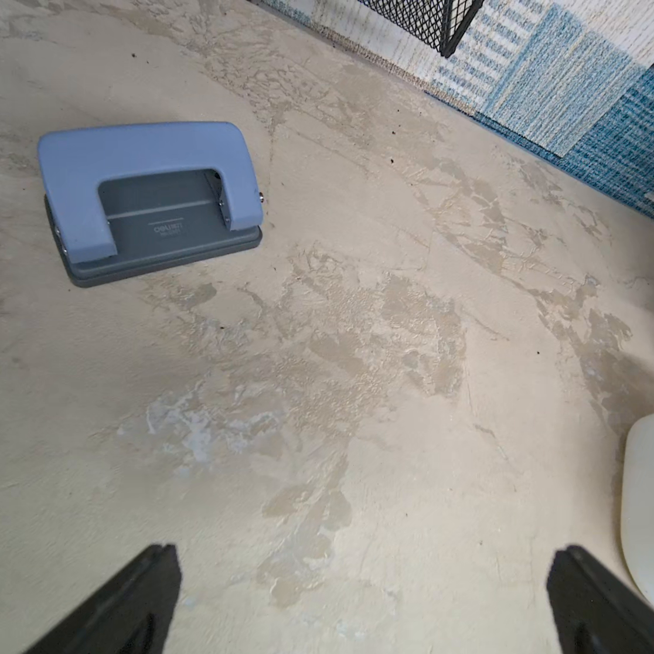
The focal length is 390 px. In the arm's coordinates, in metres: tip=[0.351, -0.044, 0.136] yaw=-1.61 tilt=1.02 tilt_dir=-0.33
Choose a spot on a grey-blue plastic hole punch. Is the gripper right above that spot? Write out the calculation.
Grey-blue plastic hole punch: pixel (153, 196)
Where the gripper would land: (267, 563)
Error right in the image ≈ -0.087 m
Error up in the image ≈ 0.170 m
Image right, in the arm's axes = (cos(yaw), sin(yaw)) = (cos(-1.61), sin(-1.61)) = (-0.039, -0.999)
Image up, in the arm's axes = (-sin(yaw), cos(yaw)) = (0.999, -0.039)
Move = error right * image right + error up * image up = -0.087 * (-0.039, -0.999) + 0.170 * (0.999, -0.039) = (0.173, 0.080) m
Target = tip + move = (0.351, -0.044) + (0.173, 0.080) = (0.524, 0.036) m
Distance to move = sqrt(0.173^2 + 0.080^2) = 0.191 m
Lined up (within 0.02 m)? 0.191 >= 0.02, so no
